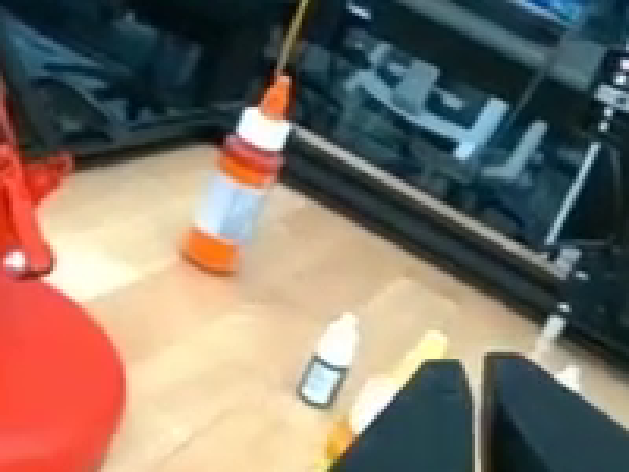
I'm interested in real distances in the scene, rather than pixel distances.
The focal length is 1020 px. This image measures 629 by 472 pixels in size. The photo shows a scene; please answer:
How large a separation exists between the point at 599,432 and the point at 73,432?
1.019ft

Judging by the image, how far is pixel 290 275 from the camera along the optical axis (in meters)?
0.647

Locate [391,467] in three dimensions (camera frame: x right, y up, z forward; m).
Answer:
(0.006, -0.017, 0.076)

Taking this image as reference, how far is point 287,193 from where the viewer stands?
790 mm

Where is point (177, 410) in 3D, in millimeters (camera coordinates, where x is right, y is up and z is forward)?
(-60, -77, 453)

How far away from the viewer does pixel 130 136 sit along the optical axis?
2.329ft

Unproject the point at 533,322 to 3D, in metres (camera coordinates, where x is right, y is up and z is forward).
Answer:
(0.163, -0.064, 0.751)

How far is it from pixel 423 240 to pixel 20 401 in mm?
465

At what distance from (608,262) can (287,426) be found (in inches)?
14.44

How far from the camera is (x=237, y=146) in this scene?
586 mm

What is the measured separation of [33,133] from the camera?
396 mm

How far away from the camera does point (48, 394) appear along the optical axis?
37.8cm

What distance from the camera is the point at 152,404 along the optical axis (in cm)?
44.7

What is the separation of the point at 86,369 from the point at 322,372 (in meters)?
0.140

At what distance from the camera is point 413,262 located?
0.764m

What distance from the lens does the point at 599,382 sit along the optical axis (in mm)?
687
